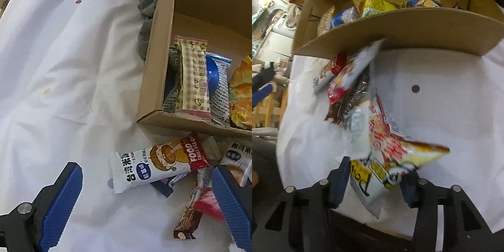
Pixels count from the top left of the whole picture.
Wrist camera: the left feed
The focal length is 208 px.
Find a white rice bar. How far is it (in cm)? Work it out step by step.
Location: (157, 164)
Endpoints: (112, 174), (202, 147)
Span in pixels = √((202 - 112)² + (174 - 147)²) = 94 px
Actual span ≈ 9.9 cm
Distance from the camera = focal length · actual span / span in pixels = 208 · 9.9 / 94 = 21.9 cm
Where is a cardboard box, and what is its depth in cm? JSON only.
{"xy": [249, 8], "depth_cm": 23.9}
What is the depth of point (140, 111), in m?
0.228
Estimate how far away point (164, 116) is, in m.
0.167
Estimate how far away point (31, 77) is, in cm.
24.0
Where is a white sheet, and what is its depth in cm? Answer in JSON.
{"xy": [64, 72], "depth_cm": 24.9}
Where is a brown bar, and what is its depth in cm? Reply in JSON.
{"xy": [191, 216], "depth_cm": 19.1}
